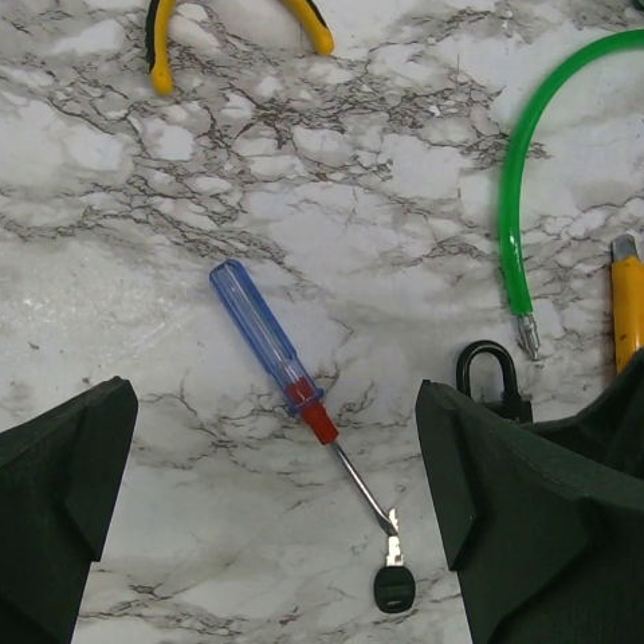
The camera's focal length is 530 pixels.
If I nudge the black padlock at (515, 408) horizontally to decrease its separation from the gripper, does it move left or right?
left
In a mirror-image copy of the picture, is the black padlock at (515, 408) farther left than the key at (393, 580)?
yes
